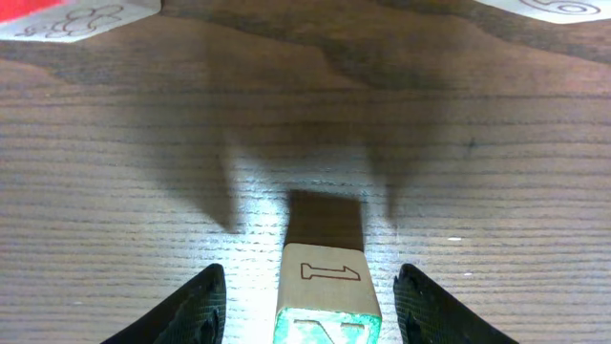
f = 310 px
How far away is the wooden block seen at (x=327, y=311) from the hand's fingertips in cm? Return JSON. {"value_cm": 1.2}
